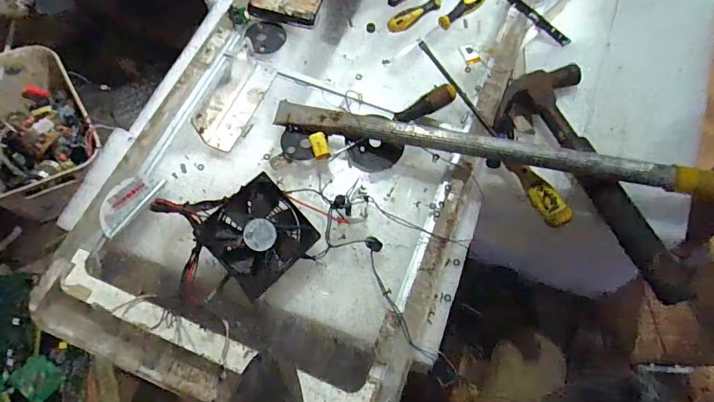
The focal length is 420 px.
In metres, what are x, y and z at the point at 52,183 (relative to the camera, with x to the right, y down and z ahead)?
(-0.509, -0.029, 0.708)

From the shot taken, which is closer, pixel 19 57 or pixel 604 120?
pixel 604 120

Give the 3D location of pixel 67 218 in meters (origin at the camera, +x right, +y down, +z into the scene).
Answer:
(-0.342, 0.021, 0.501)

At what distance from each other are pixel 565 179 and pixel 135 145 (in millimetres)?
517

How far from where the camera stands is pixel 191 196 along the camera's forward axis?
19.46 inches

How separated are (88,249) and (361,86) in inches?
14.80

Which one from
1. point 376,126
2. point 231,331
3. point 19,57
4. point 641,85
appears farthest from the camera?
point 19,57

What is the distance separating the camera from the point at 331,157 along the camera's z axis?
503 mm

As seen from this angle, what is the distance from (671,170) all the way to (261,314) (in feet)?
1.46

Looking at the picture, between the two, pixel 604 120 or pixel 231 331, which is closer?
pixel 231 331

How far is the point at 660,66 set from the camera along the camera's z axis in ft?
1.81

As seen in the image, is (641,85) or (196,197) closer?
(196,197)

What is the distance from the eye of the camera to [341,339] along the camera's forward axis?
437mm

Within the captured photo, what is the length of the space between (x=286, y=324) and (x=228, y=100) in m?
0.28

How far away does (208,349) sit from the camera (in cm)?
42.9

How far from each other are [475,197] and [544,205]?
77 millimetres

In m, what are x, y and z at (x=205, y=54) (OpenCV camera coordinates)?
(-0.205, -0.199, 0.575)

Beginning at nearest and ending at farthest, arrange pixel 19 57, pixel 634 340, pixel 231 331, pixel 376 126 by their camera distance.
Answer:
1. pixel 231 331
2. pixel 376 126
3. pixel 634 340
4. pixel 19 57

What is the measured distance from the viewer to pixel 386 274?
1.510 feet

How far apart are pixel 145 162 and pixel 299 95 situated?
20.6 cm

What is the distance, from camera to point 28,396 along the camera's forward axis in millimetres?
684

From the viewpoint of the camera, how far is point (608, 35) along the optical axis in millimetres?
576

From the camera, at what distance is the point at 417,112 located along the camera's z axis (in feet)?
1.72
